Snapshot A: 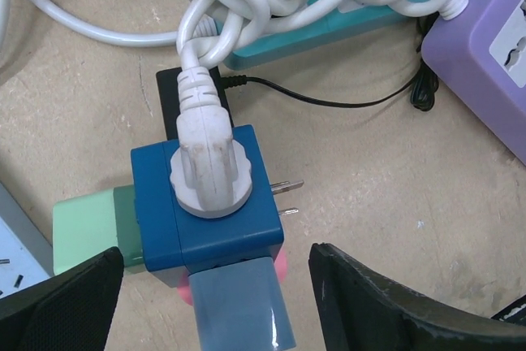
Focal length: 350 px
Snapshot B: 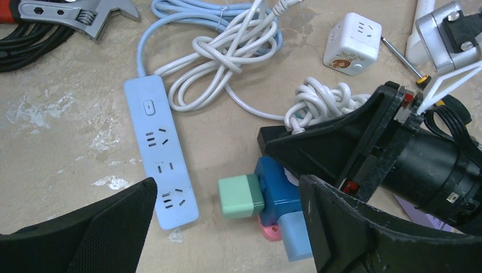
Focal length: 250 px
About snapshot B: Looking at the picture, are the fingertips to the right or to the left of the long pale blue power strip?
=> right
